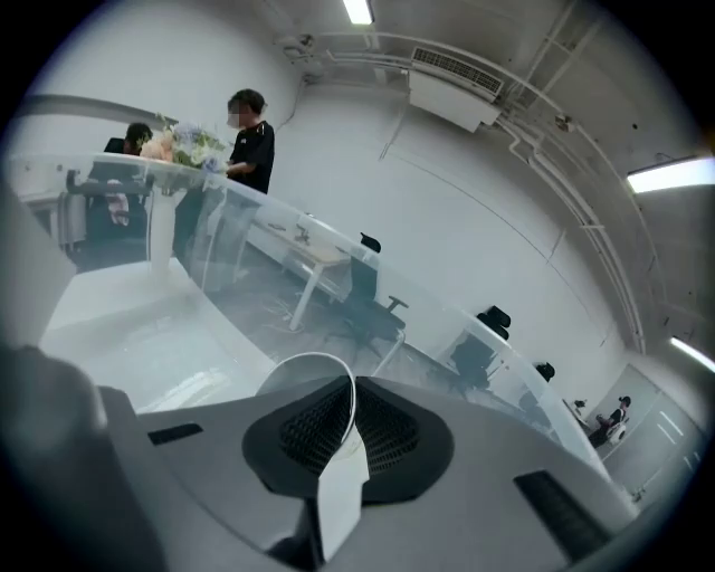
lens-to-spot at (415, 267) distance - 203 cm.
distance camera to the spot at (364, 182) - 193 cm.
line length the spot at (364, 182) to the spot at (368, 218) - 47 cm.
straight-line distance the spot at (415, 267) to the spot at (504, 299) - 127 cm.
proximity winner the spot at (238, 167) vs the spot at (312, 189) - The spot at (238, 167).
